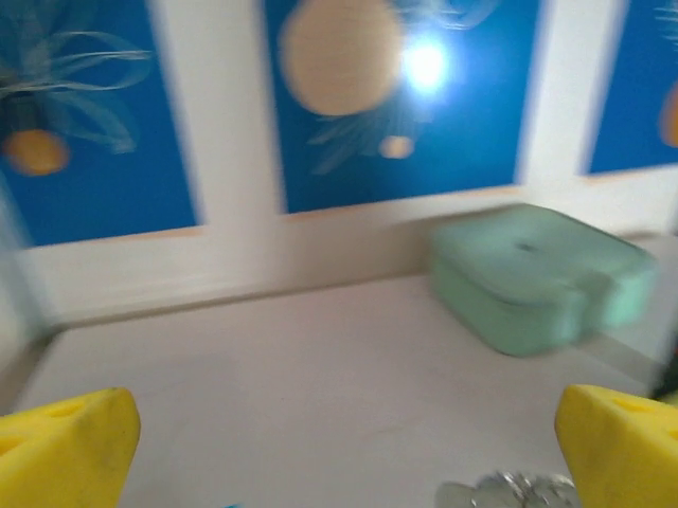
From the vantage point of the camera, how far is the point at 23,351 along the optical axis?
1.982 feet

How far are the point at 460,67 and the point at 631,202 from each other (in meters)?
0.469

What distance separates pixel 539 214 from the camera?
2.272 feet

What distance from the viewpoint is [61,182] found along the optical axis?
56.8 cm

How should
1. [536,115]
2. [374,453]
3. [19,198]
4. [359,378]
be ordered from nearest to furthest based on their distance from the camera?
[374,453]
[359,378]
[19,198]
[536,115]

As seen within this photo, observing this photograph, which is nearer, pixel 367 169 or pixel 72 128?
pixel 72 128

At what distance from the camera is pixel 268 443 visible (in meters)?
0.438

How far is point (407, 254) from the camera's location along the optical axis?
74.6 cm

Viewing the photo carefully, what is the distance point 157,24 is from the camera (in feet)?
1.674

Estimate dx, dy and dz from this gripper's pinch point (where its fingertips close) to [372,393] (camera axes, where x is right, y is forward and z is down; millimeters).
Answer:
(37, 398, 130)

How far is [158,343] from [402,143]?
0.471m

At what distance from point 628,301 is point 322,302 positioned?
1.409ft

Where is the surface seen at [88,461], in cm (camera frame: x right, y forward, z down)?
(-4.8, 7.8, 4.0)

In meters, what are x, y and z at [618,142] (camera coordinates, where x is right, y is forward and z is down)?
(0.497, 0.736, -0.198)

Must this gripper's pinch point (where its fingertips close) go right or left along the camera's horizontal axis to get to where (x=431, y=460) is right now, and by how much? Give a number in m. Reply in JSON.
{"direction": "right", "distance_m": 0.090}

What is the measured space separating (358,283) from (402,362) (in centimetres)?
21.1

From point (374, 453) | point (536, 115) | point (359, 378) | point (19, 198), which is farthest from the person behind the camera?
point (536, 115)

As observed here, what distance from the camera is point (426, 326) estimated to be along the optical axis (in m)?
0.594

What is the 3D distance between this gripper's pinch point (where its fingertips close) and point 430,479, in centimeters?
36.0

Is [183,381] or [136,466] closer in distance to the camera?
[136,466]

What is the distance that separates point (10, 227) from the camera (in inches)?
22.68

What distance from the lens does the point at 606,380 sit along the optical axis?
48.7 centimetres

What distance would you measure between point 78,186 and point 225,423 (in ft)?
1.266

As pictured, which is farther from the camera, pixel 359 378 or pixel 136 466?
pixel 359 378

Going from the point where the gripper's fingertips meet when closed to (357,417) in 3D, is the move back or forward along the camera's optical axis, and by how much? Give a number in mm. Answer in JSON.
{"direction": "forward", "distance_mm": 368}

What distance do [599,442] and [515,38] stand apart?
2.225 feet

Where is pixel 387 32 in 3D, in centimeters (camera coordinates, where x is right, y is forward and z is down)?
(6.6, 57.4, -30.7)
